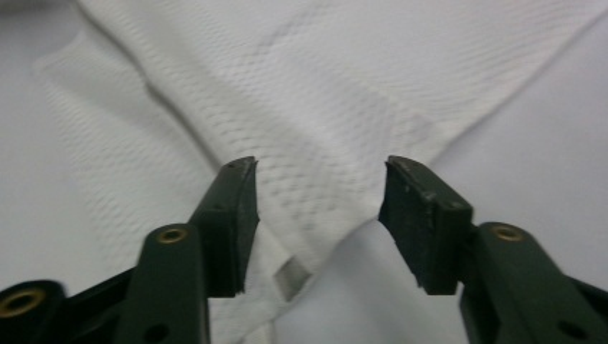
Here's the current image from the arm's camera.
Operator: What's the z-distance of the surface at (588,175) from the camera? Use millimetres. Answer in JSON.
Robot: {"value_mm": 139}
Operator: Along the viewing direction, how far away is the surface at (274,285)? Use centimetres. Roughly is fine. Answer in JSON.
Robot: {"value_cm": 14}
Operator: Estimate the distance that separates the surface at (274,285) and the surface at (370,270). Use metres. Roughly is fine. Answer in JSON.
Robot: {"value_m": 0.04}
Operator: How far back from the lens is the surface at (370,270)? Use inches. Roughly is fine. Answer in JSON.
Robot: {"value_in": 5}
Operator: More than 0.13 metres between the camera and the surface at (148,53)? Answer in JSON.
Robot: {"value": true}
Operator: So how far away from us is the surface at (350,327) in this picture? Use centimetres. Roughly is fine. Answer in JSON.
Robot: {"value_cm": 13}
